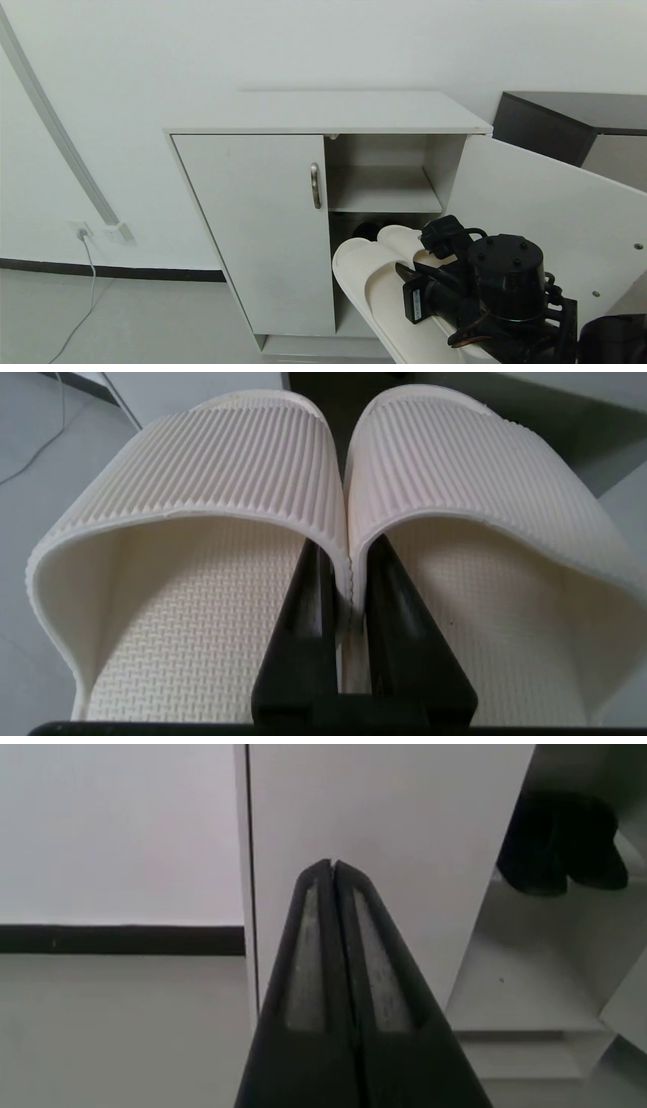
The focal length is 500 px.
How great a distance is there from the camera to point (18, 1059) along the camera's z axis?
0.790 m

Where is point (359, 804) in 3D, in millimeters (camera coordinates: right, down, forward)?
(31, -111, 459)

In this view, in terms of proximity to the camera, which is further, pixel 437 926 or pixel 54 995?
pixel 54 995

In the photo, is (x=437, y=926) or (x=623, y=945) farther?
(x=623, y=945)

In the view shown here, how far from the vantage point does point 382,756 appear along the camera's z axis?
431 mm

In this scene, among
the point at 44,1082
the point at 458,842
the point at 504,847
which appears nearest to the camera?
the point at 458,842

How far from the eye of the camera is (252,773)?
0.424m

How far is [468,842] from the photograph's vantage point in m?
0.503

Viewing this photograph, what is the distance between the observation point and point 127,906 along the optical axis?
87.8cm

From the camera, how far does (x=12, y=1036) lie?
0.817m

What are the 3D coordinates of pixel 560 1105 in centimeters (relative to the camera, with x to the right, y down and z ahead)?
(36.2, 27.6, 81.6)

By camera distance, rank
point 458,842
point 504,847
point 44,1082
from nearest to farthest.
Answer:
point 458,842, point 504,847, point 44,1082

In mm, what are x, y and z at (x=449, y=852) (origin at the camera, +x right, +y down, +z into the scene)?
(124, -74, 509)

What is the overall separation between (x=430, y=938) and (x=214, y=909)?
44.4 cm

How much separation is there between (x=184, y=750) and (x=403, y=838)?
38.1 cm

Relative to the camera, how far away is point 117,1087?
30.41 inches

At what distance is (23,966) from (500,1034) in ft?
2.818

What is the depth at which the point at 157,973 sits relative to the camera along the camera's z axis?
0.924 metres

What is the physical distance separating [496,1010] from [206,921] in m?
0.505

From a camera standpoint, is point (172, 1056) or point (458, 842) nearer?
point (458, 842)

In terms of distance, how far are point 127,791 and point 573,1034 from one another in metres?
0.790

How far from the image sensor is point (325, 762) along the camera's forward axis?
426mm

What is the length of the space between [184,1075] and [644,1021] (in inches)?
25.77
